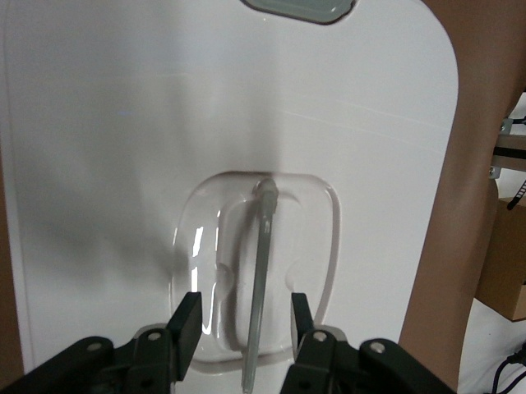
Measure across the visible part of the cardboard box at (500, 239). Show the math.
True size ≈ 17.0 cm
Edge pixels: (500, 199), (500, 313)
Size in the image = 313 - 199 = 114 px
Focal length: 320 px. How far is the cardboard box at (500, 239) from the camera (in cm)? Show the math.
Depth = focal length × true size / size in the image = 320 × 17.0 / 114 = 47.7 cm
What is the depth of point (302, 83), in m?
0.158
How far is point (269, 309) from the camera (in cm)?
19.4
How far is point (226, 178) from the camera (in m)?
0.159
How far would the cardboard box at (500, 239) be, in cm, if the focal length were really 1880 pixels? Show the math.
Depth = focal length × true size / size in the image = 1880 × 17.0 / 114 = 280.4 cm
